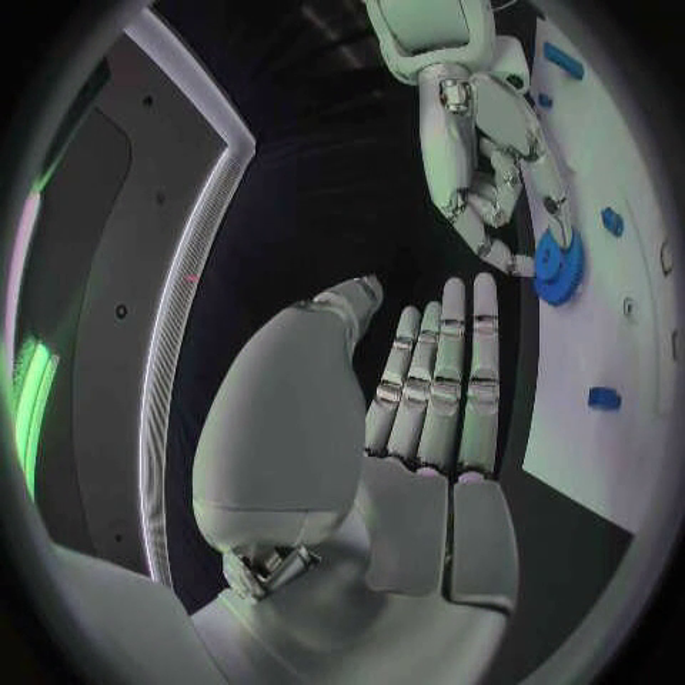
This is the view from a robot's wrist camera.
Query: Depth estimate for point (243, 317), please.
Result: 68.0 centimeters
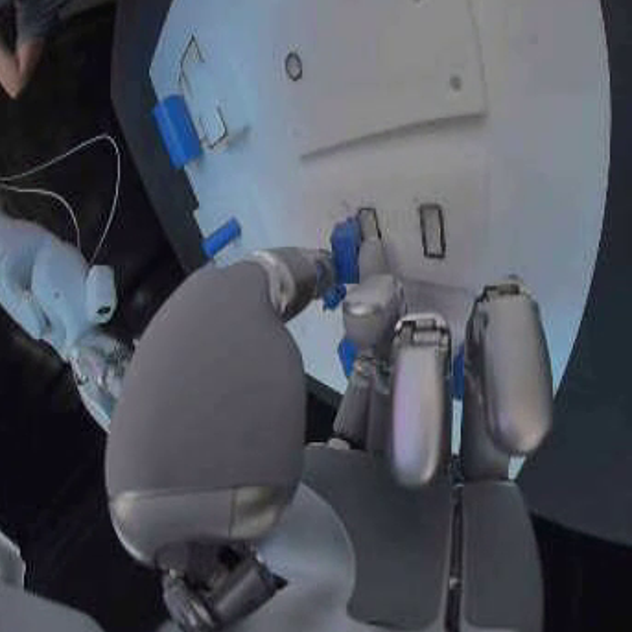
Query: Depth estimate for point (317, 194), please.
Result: 15.4 centimeters
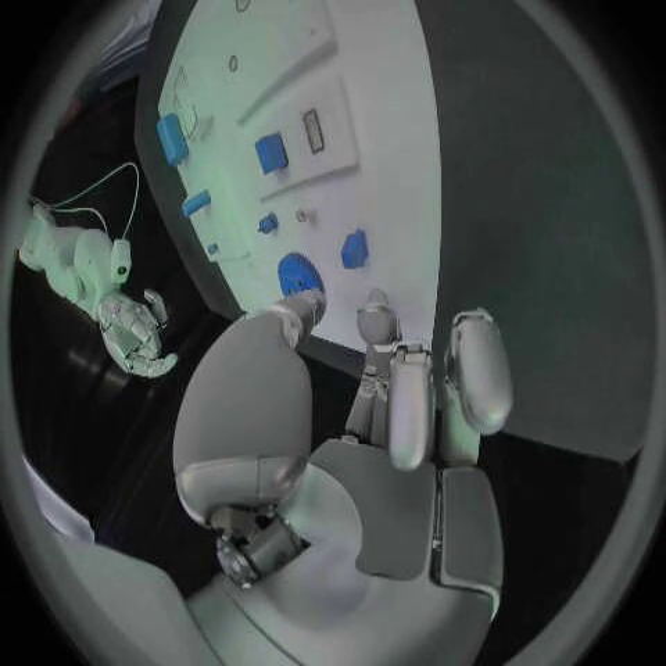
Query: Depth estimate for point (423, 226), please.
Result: 11.7 centimeters
